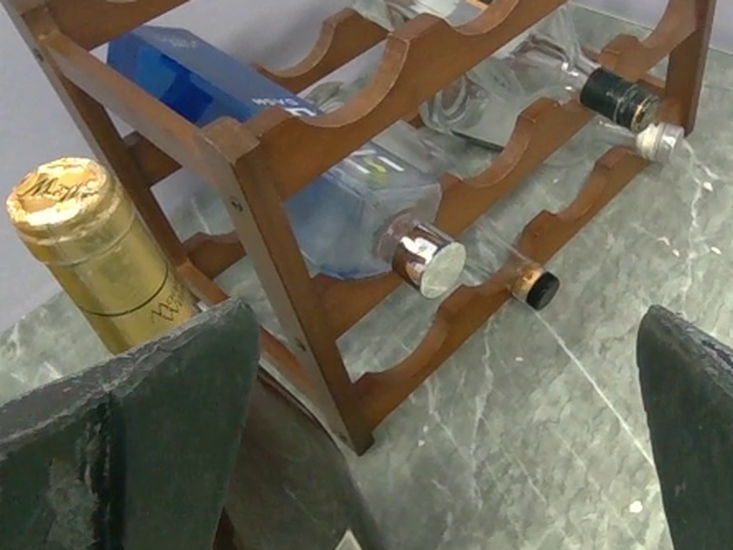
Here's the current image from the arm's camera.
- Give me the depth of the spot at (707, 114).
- 25.2in.
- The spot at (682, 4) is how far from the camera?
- 20.4in.
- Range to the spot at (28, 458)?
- 3.2in.
